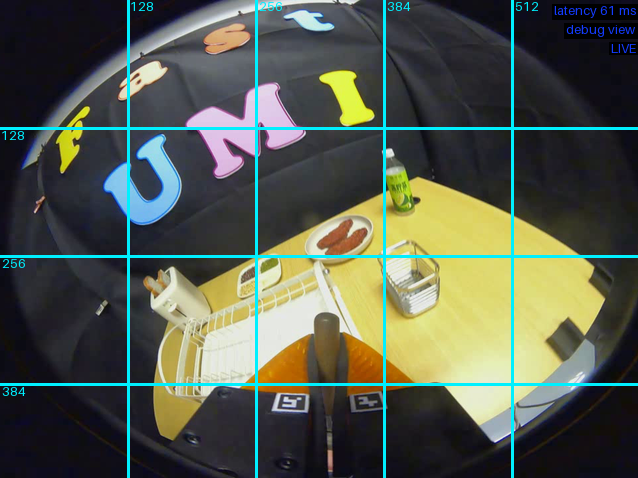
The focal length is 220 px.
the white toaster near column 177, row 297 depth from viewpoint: 462 mm
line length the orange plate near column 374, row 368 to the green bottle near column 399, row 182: 491 mm
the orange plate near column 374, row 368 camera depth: 86 mm
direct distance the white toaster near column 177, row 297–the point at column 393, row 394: 577 mm
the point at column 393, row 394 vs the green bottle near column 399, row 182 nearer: the point at column 393, row 394
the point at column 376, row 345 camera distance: 301 mm
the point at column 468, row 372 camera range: 187 mm
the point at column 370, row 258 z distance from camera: 475 mm
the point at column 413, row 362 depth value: 246 mm
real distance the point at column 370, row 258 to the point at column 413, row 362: 278 mm
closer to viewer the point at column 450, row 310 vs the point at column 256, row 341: the point at column 450, row 310
